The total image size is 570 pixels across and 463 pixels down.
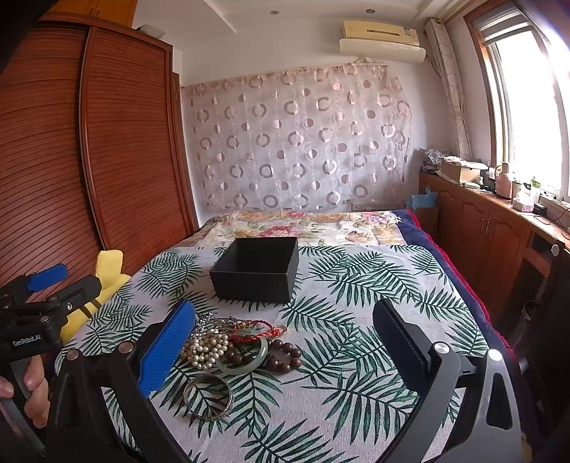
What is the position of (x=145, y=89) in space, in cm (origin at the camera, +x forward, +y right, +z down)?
(85.9, -80.9, -87.8)

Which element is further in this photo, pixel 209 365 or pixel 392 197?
pixel 392 197

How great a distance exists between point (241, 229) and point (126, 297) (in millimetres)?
1065

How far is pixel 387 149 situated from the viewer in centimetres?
185.4

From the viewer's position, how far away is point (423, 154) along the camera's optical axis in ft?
5.86

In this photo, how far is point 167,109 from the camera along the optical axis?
3.603 ft

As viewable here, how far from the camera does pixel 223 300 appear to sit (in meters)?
0.35

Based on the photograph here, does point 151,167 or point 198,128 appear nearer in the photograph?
point 151,167

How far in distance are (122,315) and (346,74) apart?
2.37 m

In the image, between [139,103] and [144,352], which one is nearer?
[144,352]

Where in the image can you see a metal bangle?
[208,396]

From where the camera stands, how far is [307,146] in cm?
200.4

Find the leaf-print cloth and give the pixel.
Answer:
[356,356]

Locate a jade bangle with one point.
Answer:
[246,356]

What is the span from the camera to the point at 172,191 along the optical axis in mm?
1285

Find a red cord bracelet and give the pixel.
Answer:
[255,329]

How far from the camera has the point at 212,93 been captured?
1872mm

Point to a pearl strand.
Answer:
[206, 350]

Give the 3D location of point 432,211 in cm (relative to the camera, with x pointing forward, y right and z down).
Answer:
(157.3, 128.7, -24.8)

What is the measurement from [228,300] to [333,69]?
224.5 cm

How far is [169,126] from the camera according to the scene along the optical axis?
116.1 centimetres

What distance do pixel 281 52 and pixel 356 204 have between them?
180.1 centimetres
